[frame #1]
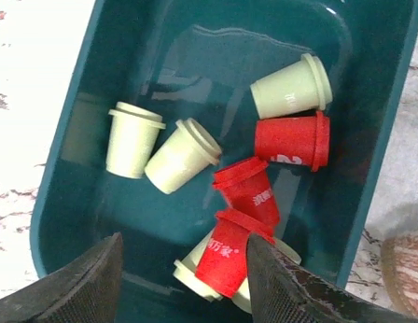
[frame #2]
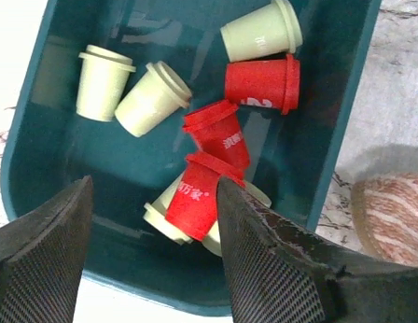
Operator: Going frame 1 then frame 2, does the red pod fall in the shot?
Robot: No
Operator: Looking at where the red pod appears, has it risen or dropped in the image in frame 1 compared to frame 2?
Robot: Dropped
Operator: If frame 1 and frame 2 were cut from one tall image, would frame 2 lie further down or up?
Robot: Down
